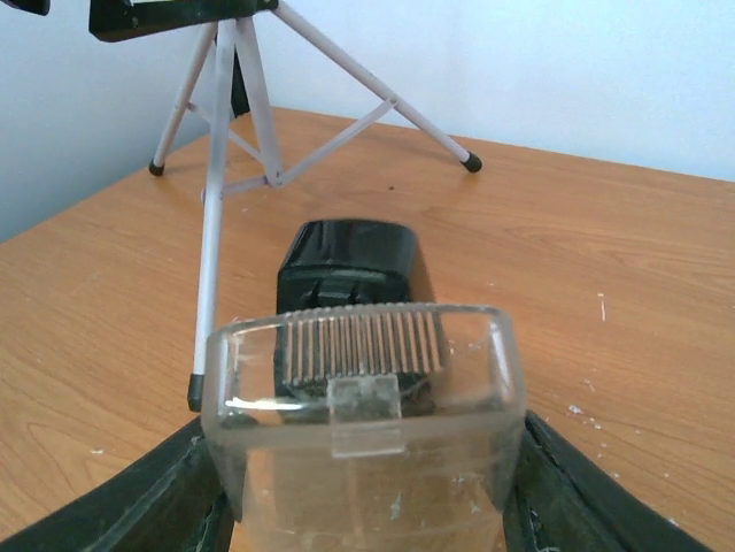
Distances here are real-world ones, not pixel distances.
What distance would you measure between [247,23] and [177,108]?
0.562ft

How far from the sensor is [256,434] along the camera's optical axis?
69mm

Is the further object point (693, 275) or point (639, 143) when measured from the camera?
point (639, 143)

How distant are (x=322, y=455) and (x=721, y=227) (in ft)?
1.719

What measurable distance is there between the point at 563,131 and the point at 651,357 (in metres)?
0.351

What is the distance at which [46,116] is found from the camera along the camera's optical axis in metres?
0.594

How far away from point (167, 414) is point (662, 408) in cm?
34.5

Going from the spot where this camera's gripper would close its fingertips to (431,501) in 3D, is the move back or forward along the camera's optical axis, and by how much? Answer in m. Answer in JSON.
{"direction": "back", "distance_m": 0.020}

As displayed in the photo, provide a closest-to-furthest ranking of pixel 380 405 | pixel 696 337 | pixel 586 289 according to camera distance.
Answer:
pixel 380 405
pixel 696 337
pixel 586 289

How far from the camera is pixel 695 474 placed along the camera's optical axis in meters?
0.265

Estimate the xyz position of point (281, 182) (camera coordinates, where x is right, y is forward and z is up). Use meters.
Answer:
(-0.088, 0.468, 0.095)

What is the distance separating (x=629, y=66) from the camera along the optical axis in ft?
1.634

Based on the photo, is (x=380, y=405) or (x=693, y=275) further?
(x=693, y=275)

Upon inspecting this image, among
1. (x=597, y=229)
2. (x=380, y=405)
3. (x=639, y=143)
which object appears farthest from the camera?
(x=639, y=143)

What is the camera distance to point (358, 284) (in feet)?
0.400

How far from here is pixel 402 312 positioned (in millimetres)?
69

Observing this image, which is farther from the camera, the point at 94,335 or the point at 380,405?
the point at 94,335

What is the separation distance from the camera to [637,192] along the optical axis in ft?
1.642

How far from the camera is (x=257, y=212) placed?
0.529 metres

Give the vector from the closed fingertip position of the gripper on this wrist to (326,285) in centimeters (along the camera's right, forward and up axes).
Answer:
(-1.3, 2.8, 2.9)

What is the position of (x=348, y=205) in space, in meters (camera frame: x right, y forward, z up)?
(-0.022, 0.526, 0.080)

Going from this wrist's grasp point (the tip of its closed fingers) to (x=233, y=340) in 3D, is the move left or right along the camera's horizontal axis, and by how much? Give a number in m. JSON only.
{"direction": "left", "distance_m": 0.023}

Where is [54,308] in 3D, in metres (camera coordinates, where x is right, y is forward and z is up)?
(-0.297, 0.423, -0.033)

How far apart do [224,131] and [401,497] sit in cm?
32.6

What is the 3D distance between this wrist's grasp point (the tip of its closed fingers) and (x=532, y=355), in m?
0.276

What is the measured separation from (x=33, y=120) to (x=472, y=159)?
570mm

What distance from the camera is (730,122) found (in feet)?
1.575
